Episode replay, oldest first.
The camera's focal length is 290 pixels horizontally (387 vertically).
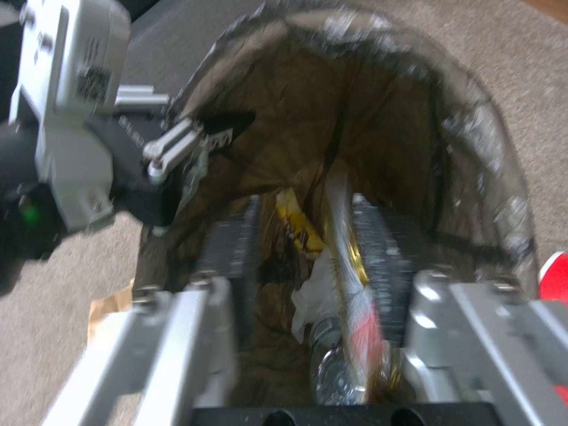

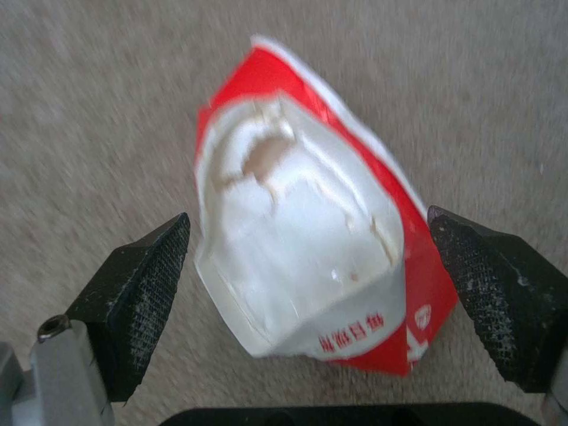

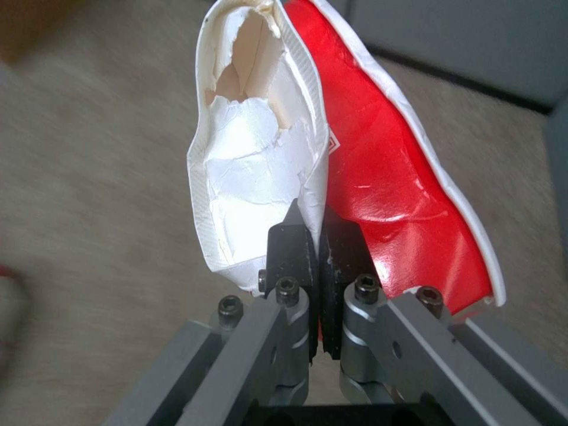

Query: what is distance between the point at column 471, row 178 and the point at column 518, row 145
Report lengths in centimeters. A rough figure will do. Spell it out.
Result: fourteen centimetres
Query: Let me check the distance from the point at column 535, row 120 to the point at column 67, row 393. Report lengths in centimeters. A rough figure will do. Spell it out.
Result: eighty-seven centimetres
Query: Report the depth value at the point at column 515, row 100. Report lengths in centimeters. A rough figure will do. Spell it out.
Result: sixty-two centimetres
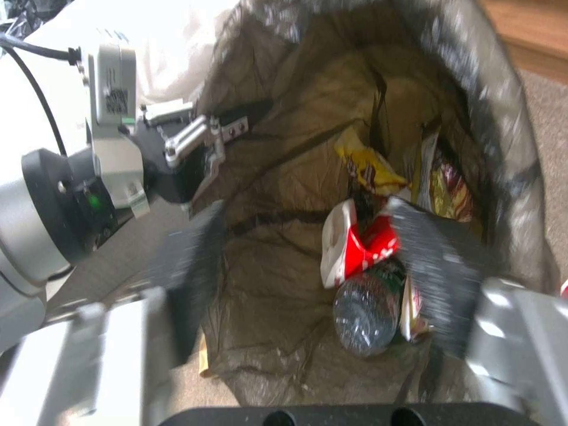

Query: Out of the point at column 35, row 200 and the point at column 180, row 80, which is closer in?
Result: the point at column 35, row 200
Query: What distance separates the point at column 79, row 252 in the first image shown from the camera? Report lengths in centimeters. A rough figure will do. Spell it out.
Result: seventy-one centimetres
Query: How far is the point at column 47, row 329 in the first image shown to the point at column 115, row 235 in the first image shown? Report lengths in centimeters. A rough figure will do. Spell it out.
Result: twenty-one centimetres
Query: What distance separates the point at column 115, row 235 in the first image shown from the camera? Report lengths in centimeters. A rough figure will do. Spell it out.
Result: seventy centimetres
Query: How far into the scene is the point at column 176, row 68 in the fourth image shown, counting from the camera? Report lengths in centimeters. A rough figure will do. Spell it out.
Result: fifty-nine centimetres
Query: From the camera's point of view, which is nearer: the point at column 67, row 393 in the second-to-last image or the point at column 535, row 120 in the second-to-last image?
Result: the point at column 67, row 393 in the second-to-last image
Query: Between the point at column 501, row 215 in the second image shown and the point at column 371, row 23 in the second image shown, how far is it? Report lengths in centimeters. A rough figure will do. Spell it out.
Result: fourteen centimetres
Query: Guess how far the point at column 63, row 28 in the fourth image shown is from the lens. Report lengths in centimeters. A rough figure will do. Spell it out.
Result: fifty-five centimetres
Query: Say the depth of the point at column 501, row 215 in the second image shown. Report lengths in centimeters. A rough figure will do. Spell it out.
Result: nineteen centimetres
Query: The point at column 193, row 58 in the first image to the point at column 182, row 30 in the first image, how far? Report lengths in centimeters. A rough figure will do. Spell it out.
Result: five centimetres
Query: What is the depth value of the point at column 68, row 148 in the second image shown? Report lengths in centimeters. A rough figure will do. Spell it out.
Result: eighteen centimetres
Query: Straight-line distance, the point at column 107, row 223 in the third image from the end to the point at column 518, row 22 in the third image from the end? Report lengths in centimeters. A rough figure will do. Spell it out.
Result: thirty-four centimetres
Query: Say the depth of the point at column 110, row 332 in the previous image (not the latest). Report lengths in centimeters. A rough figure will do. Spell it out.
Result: thirty-seven centimetres
